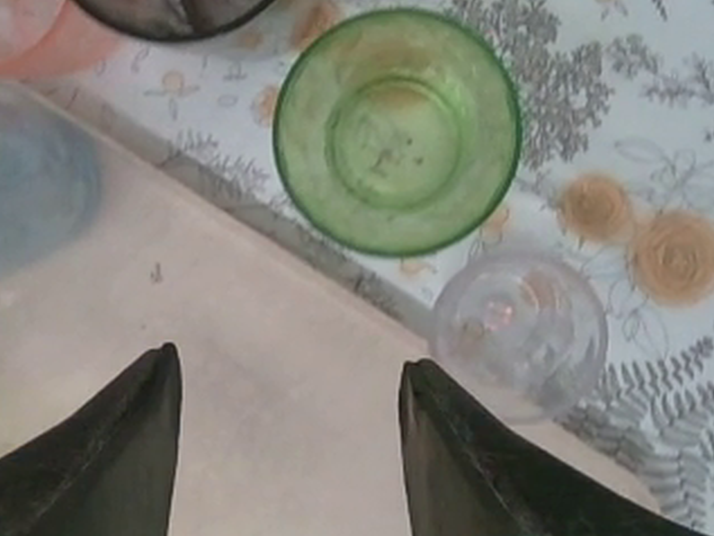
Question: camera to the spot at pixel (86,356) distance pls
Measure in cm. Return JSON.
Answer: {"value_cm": 40.1}

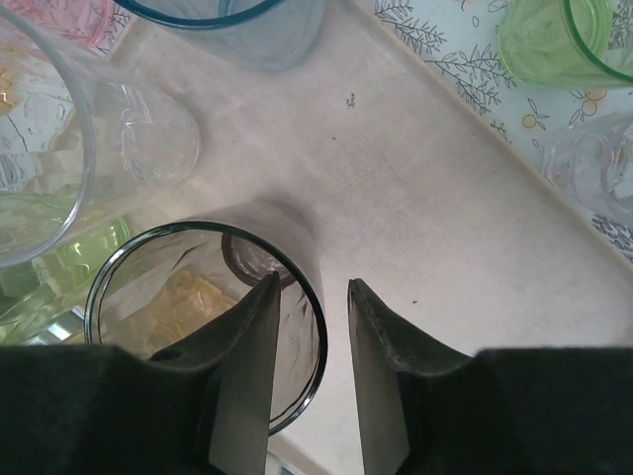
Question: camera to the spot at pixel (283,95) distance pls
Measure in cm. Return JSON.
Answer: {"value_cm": 24.3}

